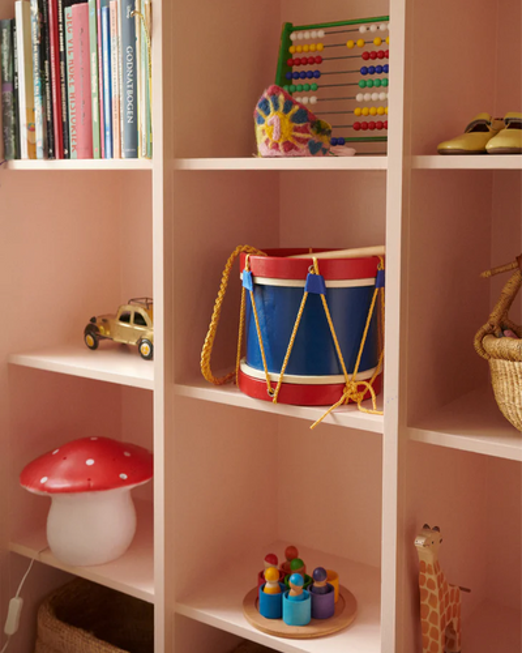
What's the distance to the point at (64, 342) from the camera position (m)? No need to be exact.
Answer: 2.38 meters or so.
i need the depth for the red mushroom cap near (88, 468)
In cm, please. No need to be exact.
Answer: 217 centimeters.
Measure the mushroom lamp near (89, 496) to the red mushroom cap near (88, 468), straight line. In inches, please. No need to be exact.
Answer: They're about 2 inches apart.
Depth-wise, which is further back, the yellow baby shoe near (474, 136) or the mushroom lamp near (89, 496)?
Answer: The mushroom lamp, I'd say.
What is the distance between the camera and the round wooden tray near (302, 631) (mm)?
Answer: It's roughly 1980 millimeters from the lens.
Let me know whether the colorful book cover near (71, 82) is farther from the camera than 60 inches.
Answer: Yes.
